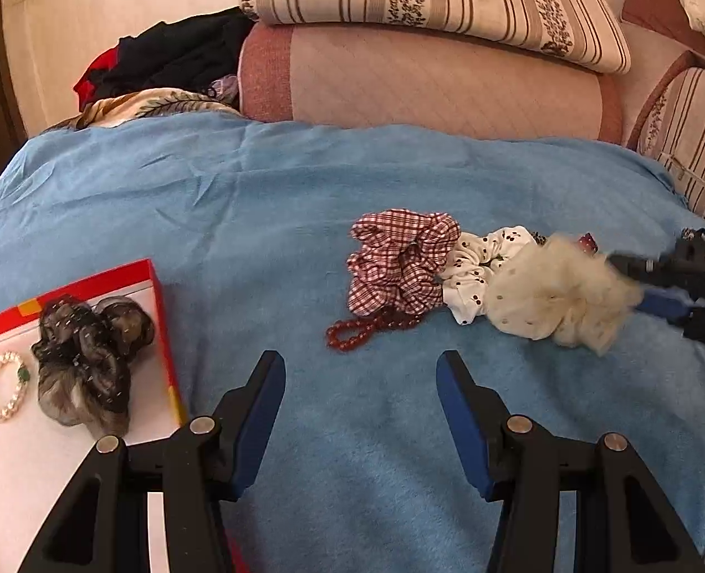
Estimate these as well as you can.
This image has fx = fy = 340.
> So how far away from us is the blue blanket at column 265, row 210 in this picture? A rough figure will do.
That's 13 inches.
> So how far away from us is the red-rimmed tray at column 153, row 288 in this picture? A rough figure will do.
That's 9 inches.
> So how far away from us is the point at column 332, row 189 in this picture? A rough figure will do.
That's 14 inches.
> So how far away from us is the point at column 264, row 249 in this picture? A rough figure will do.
That's 12 inches.
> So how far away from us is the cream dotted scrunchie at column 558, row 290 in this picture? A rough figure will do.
That's 8 inches.
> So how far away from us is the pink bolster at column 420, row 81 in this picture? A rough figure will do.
That's 20 inches.
